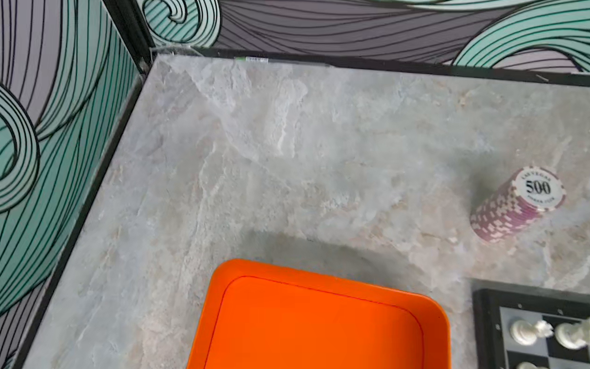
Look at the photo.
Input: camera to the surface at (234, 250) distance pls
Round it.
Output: Estimated at 12 inches.
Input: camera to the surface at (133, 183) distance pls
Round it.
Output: Estimated at 14 inches.
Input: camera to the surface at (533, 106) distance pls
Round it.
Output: Estimated at 16 inches.
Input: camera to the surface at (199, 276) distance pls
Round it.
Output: Estimated at 12 inches.
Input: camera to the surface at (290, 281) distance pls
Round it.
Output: Estimated at 11 inches.
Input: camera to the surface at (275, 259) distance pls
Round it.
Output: Estimated at 12 inches.
